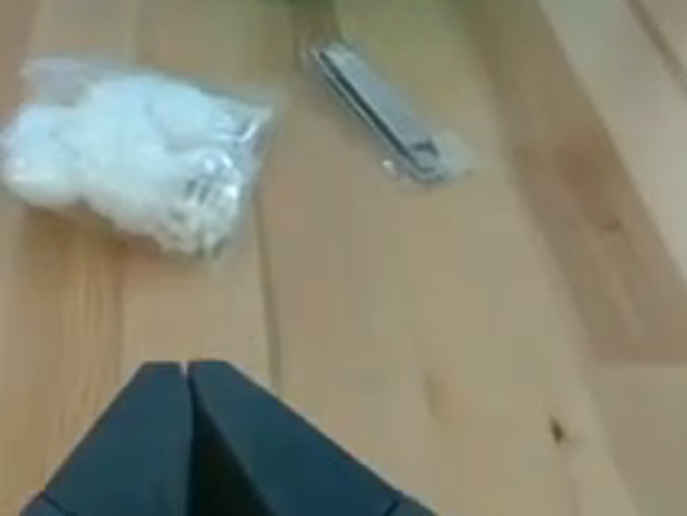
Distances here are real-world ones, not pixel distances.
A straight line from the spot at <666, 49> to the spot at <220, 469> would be 42.1 centimeters long.
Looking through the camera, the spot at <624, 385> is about 32.7 centimeters away.
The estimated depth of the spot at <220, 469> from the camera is 8.3 centimeters.
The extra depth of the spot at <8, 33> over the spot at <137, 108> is 8.0 centimeters.
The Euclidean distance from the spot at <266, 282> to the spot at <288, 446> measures 25.6 centimeters.
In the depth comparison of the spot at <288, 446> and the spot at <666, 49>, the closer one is the spot at <288, 446>.
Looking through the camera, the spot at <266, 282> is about 34.0 centimeters away.
